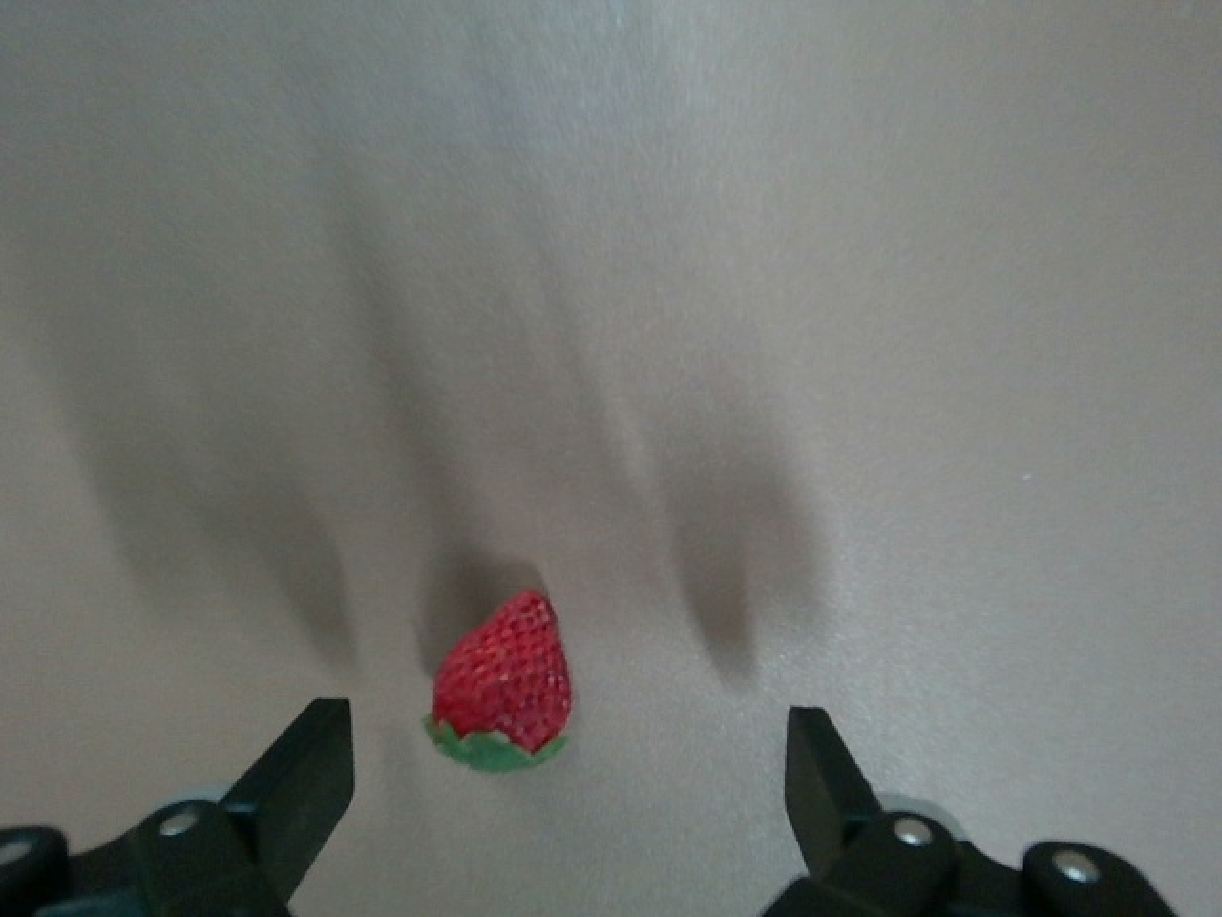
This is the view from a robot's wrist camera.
Input: I need the width of the strawberry.
A) 2.7 inches
B) 0.7 inches
C) 1.1 inches
D) 1.7 inches
Output: C
